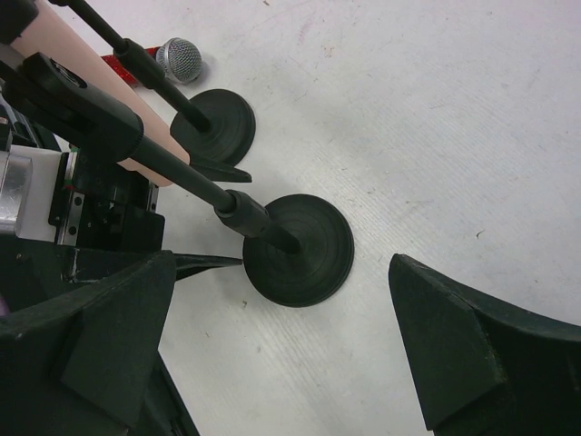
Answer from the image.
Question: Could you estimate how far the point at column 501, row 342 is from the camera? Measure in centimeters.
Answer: 7.2 cm

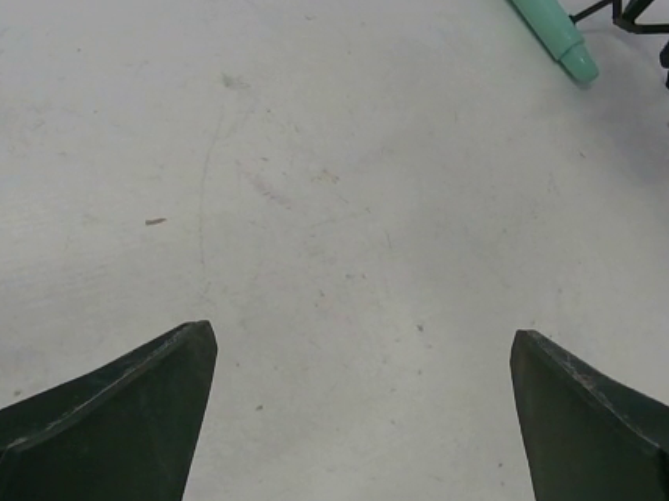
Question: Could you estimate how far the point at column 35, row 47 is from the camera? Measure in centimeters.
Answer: 41.7 cm

